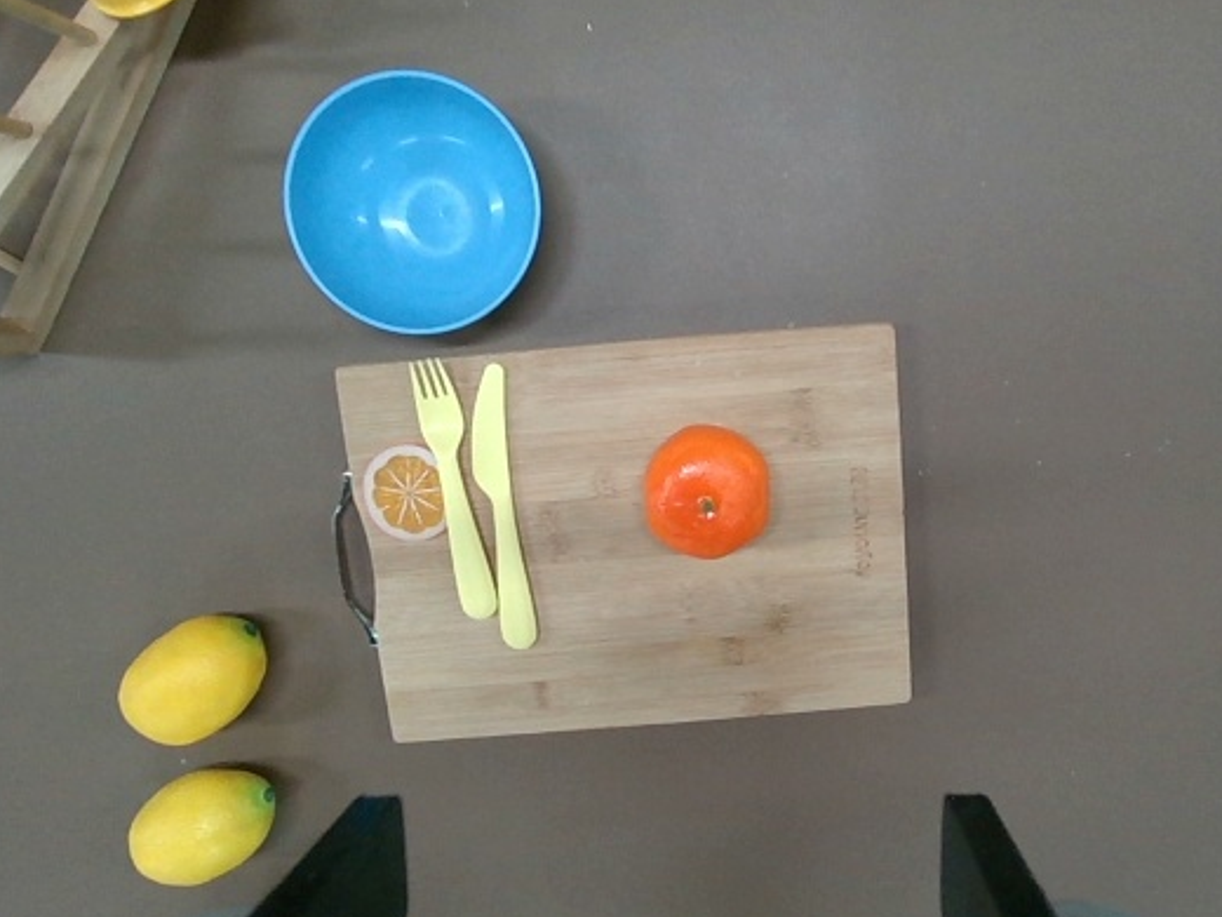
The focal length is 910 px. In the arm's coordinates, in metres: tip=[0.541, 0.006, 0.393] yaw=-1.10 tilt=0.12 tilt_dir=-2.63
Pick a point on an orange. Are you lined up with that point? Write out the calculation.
Orange: at (708, 490)
Spot straight below the gripper: (710, 459)
Offset right in the image ≈ -0.001 m
Offset up in the image ≈ -0.016 m
Image right, in the arm's axes = (cos(yaw), sin(yaw)) = (cos(-1.10), sin(-1.10)) = (0.454, -0.891)
Image up, in the arm's axes = (-sin(yaw), cos(yaw)) = (0.891, 0.454)
Move = offset right × image right + offset up × image up = -0.001 × (0.454, -0.891) + (-0.016) × (0.891, 0.454) = (-0.015, -0.006) m
New position = tip + move = (0.541, 0.006) + (-0.015, -0.006) = (0.526, 0.000) m
Length of the move = √((-0.015)² + (-0.006)²) = 0.016 m
Lined up (within 0.02 m)? 0.016 < 0.02, so yes
